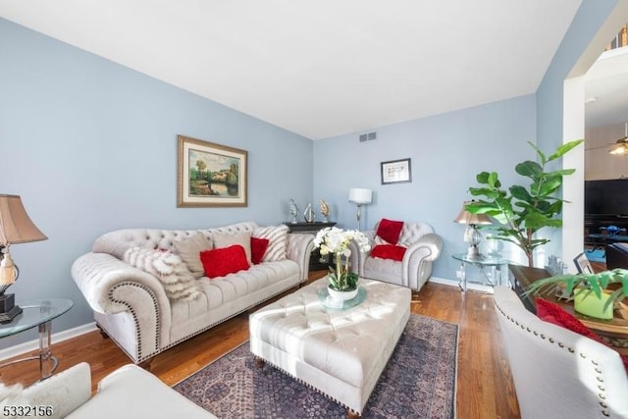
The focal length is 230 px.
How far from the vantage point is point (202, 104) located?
281 centimetres

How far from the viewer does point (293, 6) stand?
5.03 ft

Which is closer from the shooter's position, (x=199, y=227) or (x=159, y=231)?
(x=159, y=231)

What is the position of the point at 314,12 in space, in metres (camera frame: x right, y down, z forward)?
(0.00, -1.39, 1.58)

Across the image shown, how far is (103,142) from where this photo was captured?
207cm

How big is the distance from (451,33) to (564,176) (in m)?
1.42

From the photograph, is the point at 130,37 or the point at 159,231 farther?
the point at 159,231

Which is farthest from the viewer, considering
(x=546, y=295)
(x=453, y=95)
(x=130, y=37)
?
(x=453, y=95)

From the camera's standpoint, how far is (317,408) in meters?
1.26

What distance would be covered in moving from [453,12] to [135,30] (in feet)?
7.79

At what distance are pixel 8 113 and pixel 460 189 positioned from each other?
15.1 feet

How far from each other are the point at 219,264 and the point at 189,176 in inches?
46.7

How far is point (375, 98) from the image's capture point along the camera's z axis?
2.87 metres

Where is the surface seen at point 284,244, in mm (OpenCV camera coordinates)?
(-380, 449, 2865)

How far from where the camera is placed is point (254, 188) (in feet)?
11.4

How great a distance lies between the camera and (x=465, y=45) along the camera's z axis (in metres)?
1.91

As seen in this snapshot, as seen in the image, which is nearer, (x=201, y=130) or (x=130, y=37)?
(x=130, y=37)

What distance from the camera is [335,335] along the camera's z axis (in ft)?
4.31

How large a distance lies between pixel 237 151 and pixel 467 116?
10.6 feet

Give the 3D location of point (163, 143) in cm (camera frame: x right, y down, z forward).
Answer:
(-165, -72, 247)

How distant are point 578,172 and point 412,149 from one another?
198 cm

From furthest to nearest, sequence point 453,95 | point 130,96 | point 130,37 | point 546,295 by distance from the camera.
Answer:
point 453,95 > point 130,96 > point 130,37 > point 546,295

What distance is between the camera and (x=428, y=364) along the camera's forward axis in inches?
63.3
